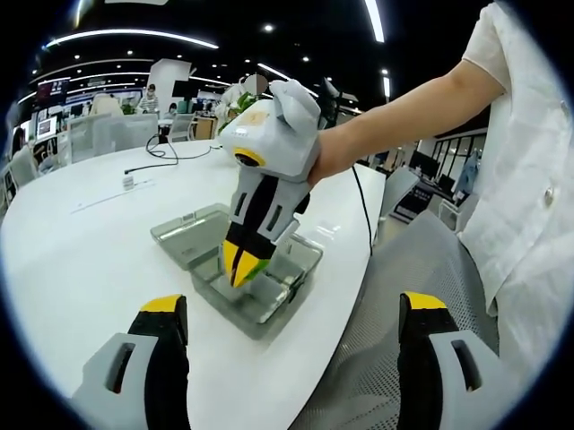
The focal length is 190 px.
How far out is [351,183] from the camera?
3.060ft

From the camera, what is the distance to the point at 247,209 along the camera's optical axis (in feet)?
0.64

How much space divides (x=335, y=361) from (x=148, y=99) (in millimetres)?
4235

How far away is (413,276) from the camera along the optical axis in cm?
22.3

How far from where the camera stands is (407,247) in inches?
11.29

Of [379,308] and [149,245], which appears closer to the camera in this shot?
[379,308]

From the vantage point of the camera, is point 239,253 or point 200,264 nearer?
point 239,253

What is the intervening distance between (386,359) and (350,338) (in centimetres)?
7.3

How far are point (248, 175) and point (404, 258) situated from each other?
27.7 centimetres

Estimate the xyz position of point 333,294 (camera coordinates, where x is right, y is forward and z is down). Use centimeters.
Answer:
(6.6, 27.3, 12.5)

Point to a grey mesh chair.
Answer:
[377, 359]

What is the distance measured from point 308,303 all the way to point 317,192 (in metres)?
0.48

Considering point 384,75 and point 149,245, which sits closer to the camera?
point 149,245

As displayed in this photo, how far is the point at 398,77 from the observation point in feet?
9.72

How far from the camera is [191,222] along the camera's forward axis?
0.31 m

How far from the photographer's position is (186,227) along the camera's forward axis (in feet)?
0.96

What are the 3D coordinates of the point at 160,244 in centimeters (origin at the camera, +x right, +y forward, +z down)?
(-19.6, 23.4, 4.5)

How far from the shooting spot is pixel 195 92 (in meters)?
2.91
